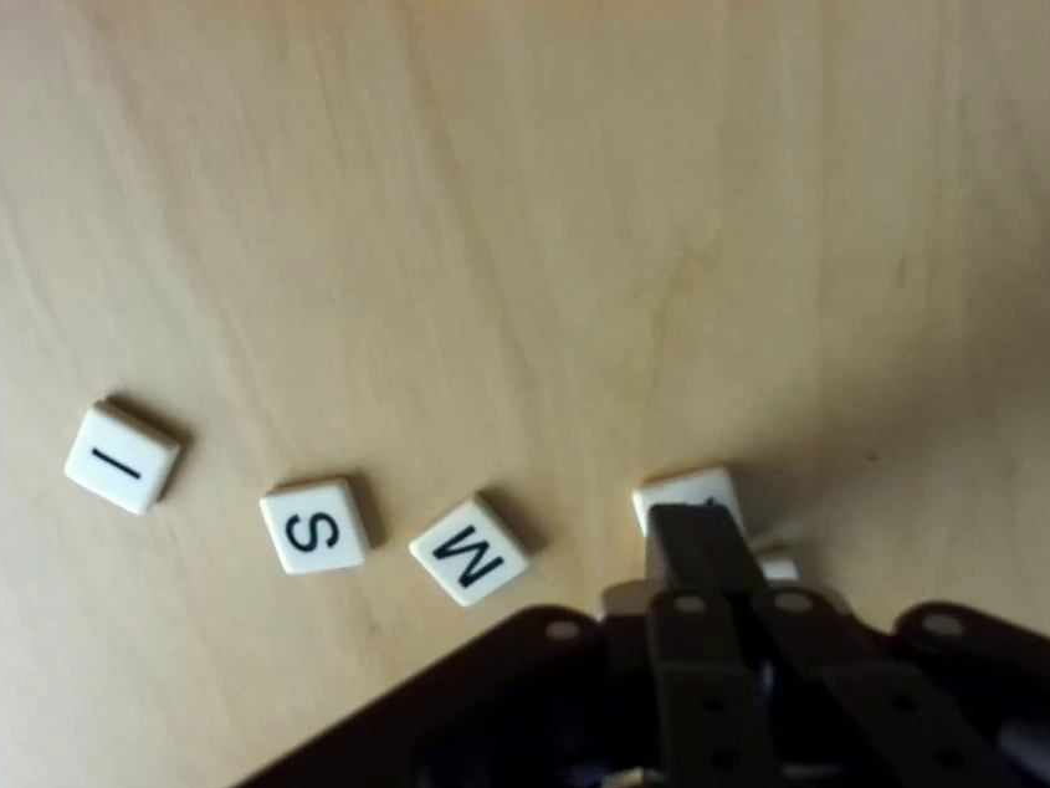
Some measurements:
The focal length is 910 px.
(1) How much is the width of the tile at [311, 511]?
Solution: Best guess: 1.9 centimetres.
